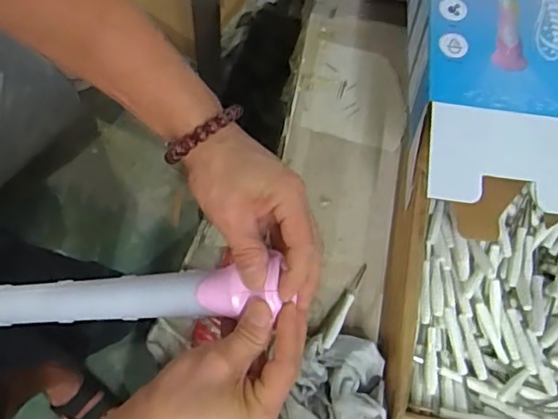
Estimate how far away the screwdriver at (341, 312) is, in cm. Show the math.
Opposite edges: (364, 264), (326, 350)
Actual size across the view ≈ 8.0 cm
Apparent size = √((364 − 326)² + (350 − 264)²) = 94 px
Focal length ≈ 560 px
Depth = focal length × actual size / apparent size = 560 × 8.0 / 94 = 47.7 cm
